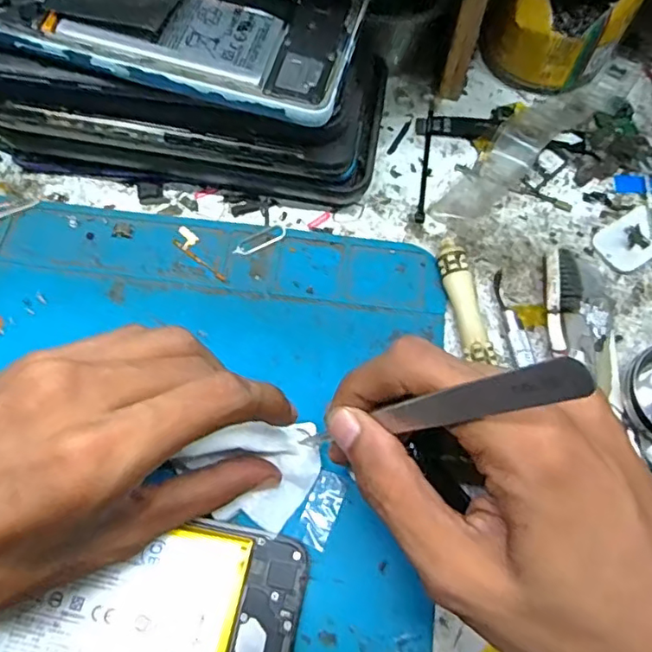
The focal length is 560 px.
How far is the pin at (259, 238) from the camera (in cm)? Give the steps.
Opposite edges: (233, 253), (286, 227)
Real size across the view ~ 2.7 cm
Size in the image = sqrt((286 - 233)**2 + (253 - 227)**2) = 59 px
Distance = focal length * real size / size in the image = 560 * 2.7 / 59 = 25.6 cm
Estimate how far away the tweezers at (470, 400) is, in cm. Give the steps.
Opposite edges: (376, 420), (590, 373)
Real size across the view ~ 6.6 cm
Size in the image = sqrt((590 - 376)**2 + (420 - 373)**2) = 219 px
Distance = focal length * real size / size in the image = 560 * 6.6 / 219 = 16.9 cm
